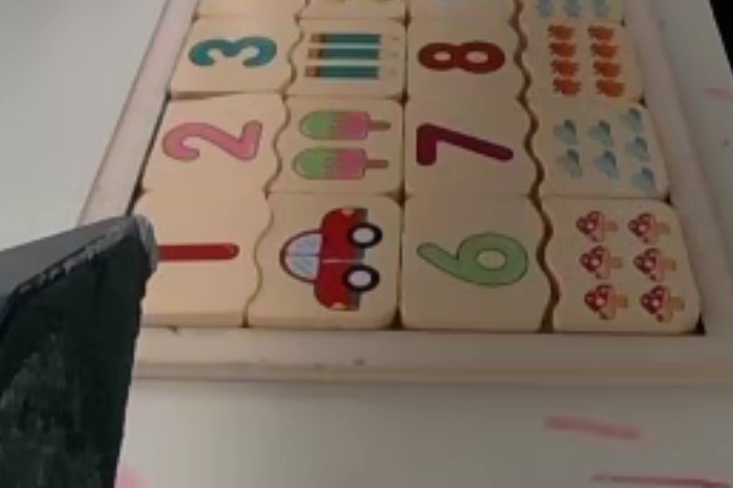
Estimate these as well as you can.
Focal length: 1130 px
Q1. Is the width of the tile too great for fingers that open to 3.9 cm?
A1. no

Q2. how far and which way, in camera directions (left/right, up/down, forward/back), is the tile at (474,275) from the puzzle board at (406,149)? (in centimetres)
A2. 1.4 cm right, then 2.4 cm down, then 3.0 cm back

